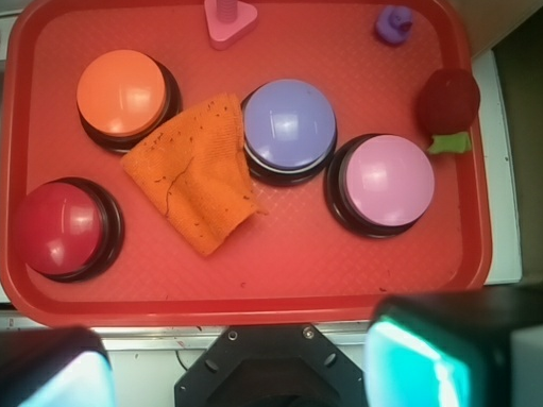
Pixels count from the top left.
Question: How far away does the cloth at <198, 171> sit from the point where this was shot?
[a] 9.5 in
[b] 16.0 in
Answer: a

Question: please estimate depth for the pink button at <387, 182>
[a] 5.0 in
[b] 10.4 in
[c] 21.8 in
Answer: b

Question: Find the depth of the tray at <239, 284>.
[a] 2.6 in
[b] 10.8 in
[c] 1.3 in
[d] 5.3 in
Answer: b

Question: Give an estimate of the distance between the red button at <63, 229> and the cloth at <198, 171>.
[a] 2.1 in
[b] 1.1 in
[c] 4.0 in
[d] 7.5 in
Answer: c

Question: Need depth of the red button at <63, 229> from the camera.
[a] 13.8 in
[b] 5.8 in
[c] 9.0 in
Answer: c

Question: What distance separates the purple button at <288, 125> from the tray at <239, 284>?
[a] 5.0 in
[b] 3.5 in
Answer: a

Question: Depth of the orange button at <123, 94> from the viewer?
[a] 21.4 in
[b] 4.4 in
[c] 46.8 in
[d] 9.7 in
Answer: d

